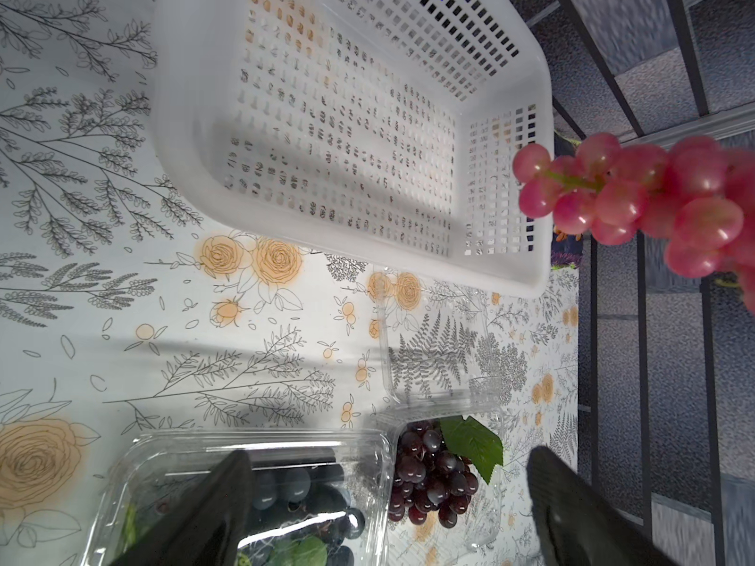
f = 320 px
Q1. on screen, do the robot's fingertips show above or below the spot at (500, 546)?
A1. The robot's fingertips appear above the spot at (500, 546) in the camera image.

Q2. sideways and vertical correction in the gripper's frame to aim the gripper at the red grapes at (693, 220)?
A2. Shift 11.2cm right and 5.4cm up.

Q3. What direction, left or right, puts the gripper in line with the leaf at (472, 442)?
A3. Confirmed: right.

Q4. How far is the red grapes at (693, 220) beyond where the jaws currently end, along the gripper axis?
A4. About 5.0cm along the axis.

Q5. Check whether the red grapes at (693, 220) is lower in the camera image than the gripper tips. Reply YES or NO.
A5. NO.

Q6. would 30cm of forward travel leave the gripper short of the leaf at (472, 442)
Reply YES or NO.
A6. NO

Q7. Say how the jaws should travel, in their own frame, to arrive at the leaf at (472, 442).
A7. You'd move 8.8cm right, 19.5cm down and 15.7cm forward.

